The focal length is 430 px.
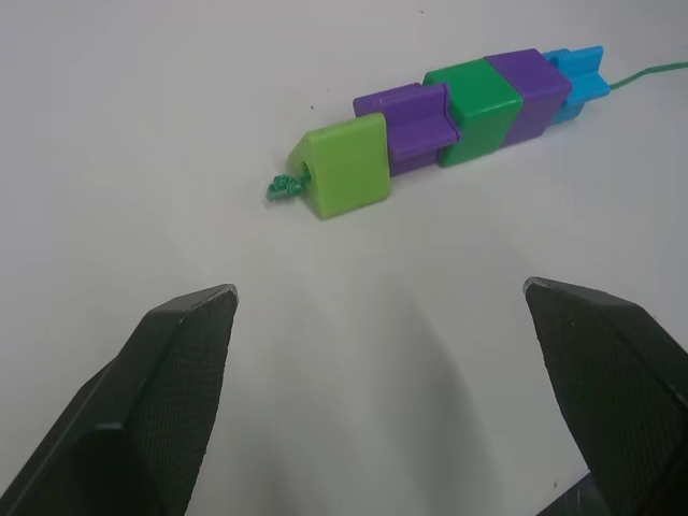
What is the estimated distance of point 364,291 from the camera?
0.155 m

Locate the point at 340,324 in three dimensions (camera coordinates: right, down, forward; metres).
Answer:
(-0.001, 0.024, 0.147)

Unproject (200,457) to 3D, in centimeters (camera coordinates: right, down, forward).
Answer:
(-2.6, 3.6, 7.5)

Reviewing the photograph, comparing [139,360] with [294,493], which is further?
[294,493]

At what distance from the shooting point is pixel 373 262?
16.2 cm

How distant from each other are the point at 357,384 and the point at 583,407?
7.3 centimetres

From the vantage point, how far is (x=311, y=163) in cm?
16.2

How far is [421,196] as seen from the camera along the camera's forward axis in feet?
0.602

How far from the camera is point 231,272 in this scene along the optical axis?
0.154m

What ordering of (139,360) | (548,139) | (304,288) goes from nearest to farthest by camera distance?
1. (139,360)
2. (304,288)
3. (548,139)

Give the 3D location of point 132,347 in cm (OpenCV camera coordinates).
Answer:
(-3.3, 1.4, 6.6)

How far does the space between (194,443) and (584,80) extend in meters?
0.229

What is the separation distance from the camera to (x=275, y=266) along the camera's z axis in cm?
15.8

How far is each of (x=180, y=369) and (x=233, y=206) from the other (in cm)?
11.1

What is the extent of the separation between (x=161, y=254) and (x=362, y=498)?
10.8cm

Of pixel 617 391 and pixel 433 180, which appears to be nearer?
pixel 617 391

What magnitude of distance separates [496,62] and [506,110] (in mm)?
29

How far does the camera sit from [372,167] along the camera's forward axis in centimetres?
16.9

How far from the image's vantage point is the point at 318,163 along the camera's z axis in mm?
160

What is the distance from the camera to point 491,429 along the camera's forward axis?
132 millimetres

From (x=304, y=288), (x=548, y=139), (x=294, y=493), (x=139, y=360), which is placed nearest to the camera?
(x=139, y=360)

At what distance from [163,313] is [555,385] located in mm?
79

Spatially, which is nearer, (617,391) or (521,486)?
(617,391)
